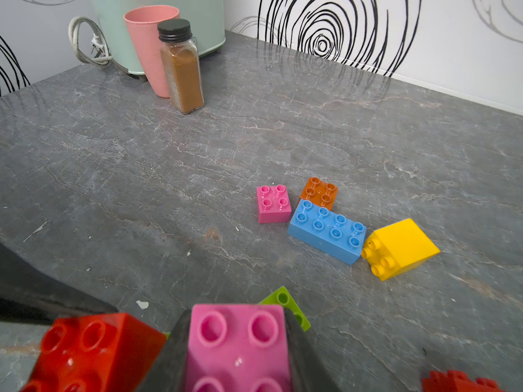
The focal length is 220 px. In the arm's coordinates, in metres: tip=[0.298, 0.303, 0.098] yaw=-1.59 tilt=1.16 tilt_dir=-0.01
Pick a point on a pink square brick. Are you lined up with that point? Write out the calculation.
Pink square brick: at (236, 343)
Where the gripper would land, going straight down: (237, 320)
Error right in the picture ≈ 0.000 m
Error up in the picture ≈ -0.012 m
Picture right, in the arm's axes = (cos(yaw), sin(yaw)) = (cos(-1.59), sin(-1.59)) = (-0.019, -1.000)
Picture up, in the arm's axes = (-sin(yaw), cos(yaw)) = (1.000, -0.019)
Move = error right · picture right + error up · picture up = 0.000 · (-0.019, -1.000) + (-0.012) · (1.000, -0.019) = (-0.012, 0.000) m
Target = tip + move = (0.298, 0.303) + (-0.012, 0.000) = (0.286, 0.303) m
Length of the move = √((-0.012)² + 0.000²) = 0.012 m
Lined up (within 0.02 m)? 0.012 < 0.02, so yes
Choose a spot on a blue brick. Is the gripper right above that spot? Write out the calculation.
Blue brick: at (321, 227)
Where the gripper would land, going straight down: (237, 320)
Error right in the picture ≈ 0.074 m
Error up in the picture ≈ 0.084 m
Picture right, in the arm's axes = (cos(yaw), sin(yaw)) = (cos(-1.59), sin(-1.59)) = (-0.019, -1.000)
Picture up, in the arm's axes = (-sin(yaw), cos(yaw)) = (1.000, -0.019)
Move = error right · picture right + error up · picture up = 0.074 · (-0.019, -1.000) + 0.084 · (1.000, -0.019) = (0.083, -0.076) m
Target = tip + move = (0.298, 0.303) + (0.083, -0.076) = (0.381, 0.227) m
Length of the move = √(0.083² + (-0.076)²) = 0.113 m
Lined up (within 0.02 m)? 0.113 ≥ 0.02, so no
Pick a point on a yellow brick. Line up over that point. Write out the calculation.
Yellow brick: at (397, 248)
Where the gripper would land, going straight down: (237, 320)
Error right in the picture ≈ 0.128 m
Error up in the picture ≈ 0.060 m
Picture right, in the arm's axes = (cos(yaw), sin(yaw)) = (cos(-1.59), sin(-1.59)) = (-0.019, -1.000)
Picture up, in the arm's axes = (-sin(yaw), cos(yaw)) = (1.000, -0.019)
Move = error right · picture right + error up · picture up = 0.128 · (-0.019, -1.000) + 0.060 · (1.000, -0.019) = (0.058, -0.129) m
Target = tip + move = (0.298, 0.303) + (0.058, -0.129) = (0.356, 0.174) m
Length of the move = √(0.058² + (-0.129)²) = 0.141 m
Lined up to begin with (within 0.02 m)? 0.141 ≥ 0.02, so no
